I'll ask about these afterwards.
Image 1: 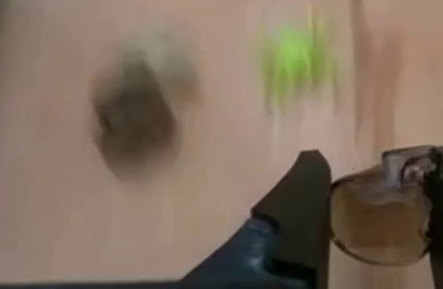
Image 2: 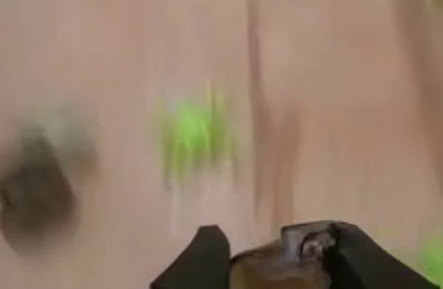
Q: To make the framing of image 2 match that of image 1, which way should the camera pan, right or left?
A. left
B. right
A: A. left
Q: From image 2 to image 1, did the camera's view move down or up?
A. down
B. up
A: A. down
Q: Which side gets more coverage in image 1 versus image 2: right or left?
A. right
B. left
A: B. left
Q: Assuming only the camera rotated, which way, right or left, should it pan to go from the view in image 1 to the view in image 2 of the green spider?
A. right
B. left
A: A. right
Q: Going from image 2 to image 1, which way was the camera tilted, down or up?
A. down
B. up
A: A. down
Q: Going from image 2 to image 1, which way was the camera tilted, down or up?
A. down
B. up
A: A. down
